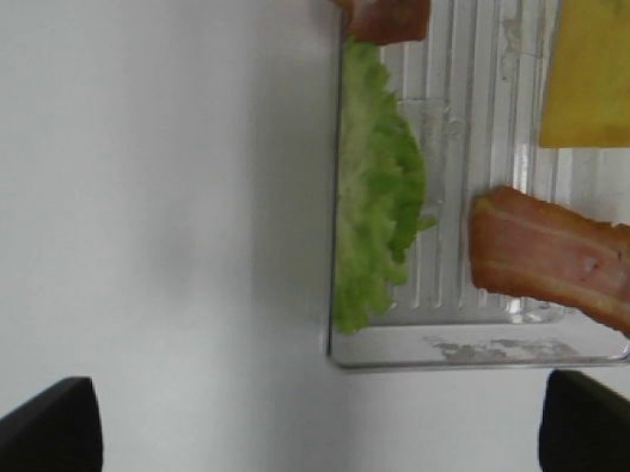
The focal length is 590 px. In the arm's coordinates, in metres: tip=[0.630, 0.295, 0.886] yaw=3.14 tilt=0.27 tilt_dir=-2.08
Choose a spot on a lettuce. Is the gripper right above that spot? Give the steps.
Lettuce: at (383, 172)
Spot straight below the gripper: (269, 287)
Gap right in the picture ≈ 0.033 m
Gap up in the picture ≈ 0.052 m
Picture right, in the arm's axes = (cos(yaw), sin(yaw)) = (cos(3.14), sin(3.14)) = (-1.000, 0.002)
Picture up, in the arm's axes = (-sin(yaw), cos(yaw)) = (-0.002, -1.000)
Move = gap right × picture right + gap up × picture up = 0.033 × (-1.000, 0.002) + 0.052 × (-0.002, -1.000) = (-0.033, -0.052) m
Goal = tip + move = (0.630, 0.295) + (-0.033, -0.052) = (0.597, 0.243) m
Length of the move = √((-0.033)² + (-0.052)²) = 0.062 m
Lined up (within 0.02 m)? 0.062 ≥ 0.02, so no
